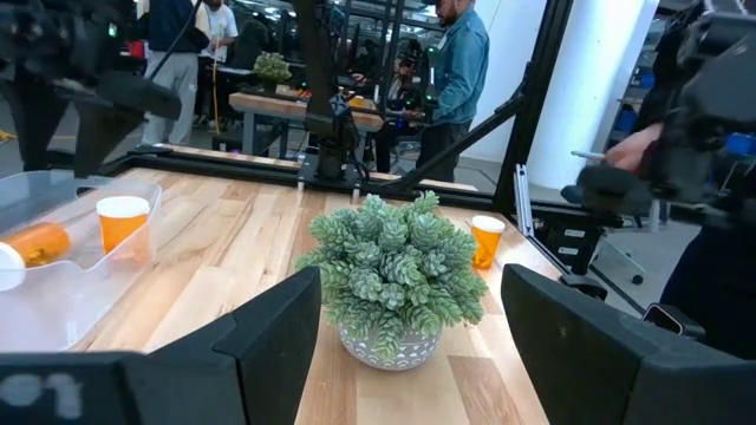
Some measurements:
[request] how far is the hand from the white cap seen at x=14, y=278 at the finger tips
Roughly is fine.
[reply] approx. 28 centimeters
